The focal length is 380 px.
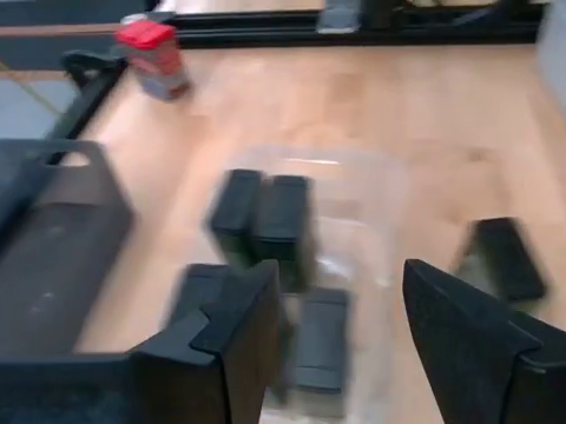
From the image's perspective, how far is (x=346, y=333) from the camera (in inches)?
8.04

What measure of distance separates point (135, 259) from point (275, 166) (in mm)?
167

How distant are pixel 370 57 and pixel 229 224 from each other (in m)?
0.37

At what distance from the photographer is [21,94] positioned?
7.340 feet

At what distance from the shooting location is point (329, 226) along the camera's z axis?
354 mm

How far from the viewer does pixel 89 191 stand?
1.275ft

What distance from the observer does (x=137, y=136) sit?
0.47 m

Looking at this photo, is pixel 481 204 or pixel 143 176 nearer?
pixel 481 204

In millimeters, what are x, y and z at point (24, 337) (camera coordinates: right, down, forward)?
(-172, 84, 261)

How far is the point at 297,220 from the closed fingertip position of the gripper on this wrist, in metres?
0.15

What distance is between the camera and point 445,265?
1.029ft

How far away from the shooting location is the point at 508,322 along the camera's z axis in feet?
0.21

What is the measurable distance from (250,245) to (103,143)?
0.993 ft

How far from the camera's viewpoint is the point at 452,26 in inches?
19.73

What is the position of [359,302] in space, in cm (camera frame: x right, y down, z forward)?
(6.1, 7.3, 30.4)

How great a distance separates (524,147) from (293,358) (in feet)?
1.10

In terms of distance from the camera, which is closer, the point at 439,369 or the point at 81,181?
the point at 439,369

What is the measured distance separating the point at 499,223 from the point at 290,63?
384 millimetres

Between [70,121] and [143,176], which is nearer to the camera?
[143,176]

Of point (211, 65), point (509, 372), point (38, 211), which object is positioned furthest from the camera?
point (211, 65)

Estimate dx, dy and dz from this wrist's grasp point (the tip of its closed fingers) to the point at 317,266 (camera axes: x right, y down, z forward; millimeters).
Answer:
(15, 27, 221)

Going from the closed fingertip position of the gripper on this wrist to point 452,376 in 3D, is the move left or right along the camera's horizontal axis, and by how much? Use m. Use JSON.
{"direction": "right", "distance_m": 0.018}

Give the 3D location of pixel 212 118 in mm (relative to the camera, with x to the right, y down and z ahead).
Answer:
(-86, -116, 478)

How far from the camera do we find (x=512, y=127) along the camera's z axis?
40.2 centimetres

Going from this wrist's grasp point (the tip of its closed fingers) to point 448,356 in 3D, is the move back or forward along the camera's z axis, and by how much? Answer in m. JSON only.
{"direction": "back", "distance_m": 0.033}

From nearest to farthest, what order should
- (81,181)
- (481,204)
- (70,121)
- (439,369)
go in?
1. (439,369)
2. (481,204)
3. (81,181)
4. (70,121)

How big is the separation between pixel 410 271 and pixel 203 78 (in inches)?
19.73
